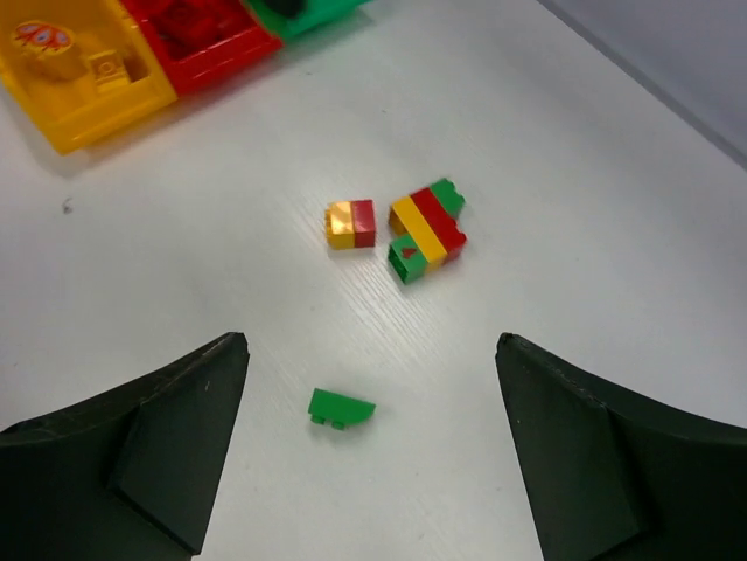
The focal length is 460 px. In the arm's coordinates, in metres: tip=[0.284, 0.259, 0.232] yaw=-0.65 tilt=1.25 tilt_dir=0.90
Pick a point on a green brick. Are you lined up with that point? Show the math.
Green brick: pixel (411, 263)
Where the gripper would land, going straight down: (358, 412)
Offset right in the picture ≈ 0.042 m
Offset up in the picture ≈ 0.118 m
Picture right, in the arm's axes = (cos(yaw), sin(yaw)) = (cos(-0.65), sin(-0.65)) = (0.796, -0.605)
Picture up, in the arm's axes = (-sin(yaw), cos(yaw)) = (0.605, 0.796)
Move = offset right * picture right + offset up * picture up = 0.042 * (0.796, -0.605) + 0.118 * (0.605, 0.796) = (0.105, 0.069) m
Goal = tip + move = (0.284, 0.259) + (0.105, 0.069) = (0.389, 0.328) m
Length of the move = sqrt(0.105^2 + 0.069^2) = 0.126 m
Lined up (within 0.02 m)? 0.126 >= 0.02, so no
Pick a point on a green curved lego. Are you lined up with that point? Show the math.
Green curved lego: pixel (341, 409)
Where the gripper would land, going straight down: (358, 412)
Offset right in the picture ≈ -0.013 m
Offset up in the picture ≈ 0.002 m
Picture right, in the arm's axes = (cos(yaw), sin(yaw)) = (cos(-0.65), sin(-0.65)) = (0.796, -0.605)
Picture up, in the arm's axes = (-sin(yaw), cos(yaw)) = (0.605, 0.796)
Move = offset right * picture right + offset up * picture up = -0.013 * (0.796, -0.605) + 0.002 * (0.605, 0.796) = (-0.009, 0.009) m
Goal = tip + move = (0.284, 0.259) + (-0.009, 0.009) = (0.275, 0.268) m
Length of the move = sqrt((-0.009)^2 + 0.009^2) = 0.013 m
Lined up (within 0.02 m)? 0.013 < 0.02, so yes
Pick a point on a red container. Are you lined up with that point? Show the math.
Red container: pixel (203, 41)
Where the gripper would land, going straight down: (358, 412)
Offset right in the picture ≈ -0.153 m
Offset up in the picture ≈ 0.345 m
Picture right, in the arm's axes = (cos(yaw), sin(yaw)) = (cos(-0.65), sin(-0.65)) = (0.796, -0.605)
Picture up, in the arm's axes = (-sin(yaw), cos(yaw)) = (0.605, 0.796)
Move = offset right * picture right + offset up * picture up = -0.153 * (0.796, -0.605) + 0.345 * (0.605, 0.796) = (0.087, 0.367) m
Goal = tip + move = (0.284, 0.259) + (0.087, 0.367) = (0.371, 0.626) m
Length of the move = sqrt(0.087^2 + 0.367^2) = 0.377 m
Lined up (within 0.02 m)? 0.377 >= 0.02, so no
